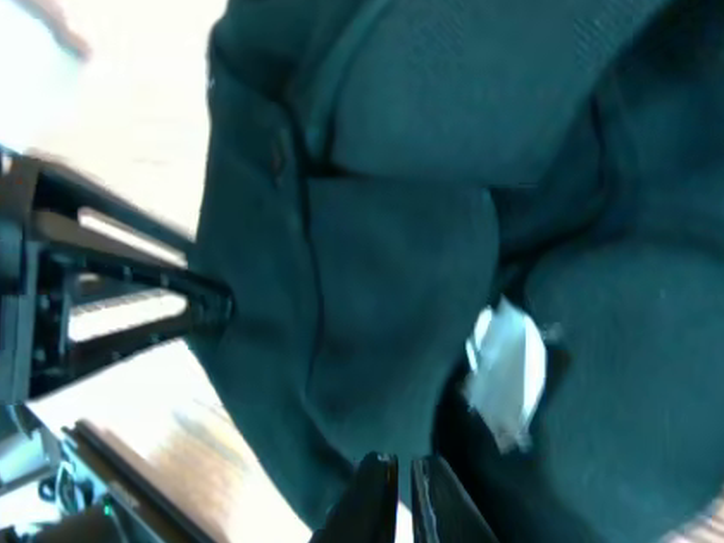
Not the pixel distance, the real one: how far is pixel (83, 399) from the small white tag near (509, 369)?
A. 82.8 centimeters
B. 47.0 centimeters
B
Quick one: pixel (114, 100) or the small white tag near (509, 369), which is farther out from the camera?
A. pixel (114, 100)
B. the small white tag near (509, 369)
A
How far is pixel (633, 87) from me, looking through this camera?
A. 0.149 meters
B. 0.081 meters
A
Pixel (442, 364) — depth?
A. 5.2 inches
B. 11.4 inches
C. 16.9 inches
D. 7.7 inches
D
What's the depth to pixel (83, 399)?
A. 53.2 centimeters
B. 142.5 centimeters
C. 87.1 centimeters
A
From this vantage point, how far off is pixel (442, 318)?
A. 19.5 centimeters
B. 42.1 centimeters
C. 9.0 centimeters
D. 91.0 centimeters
A
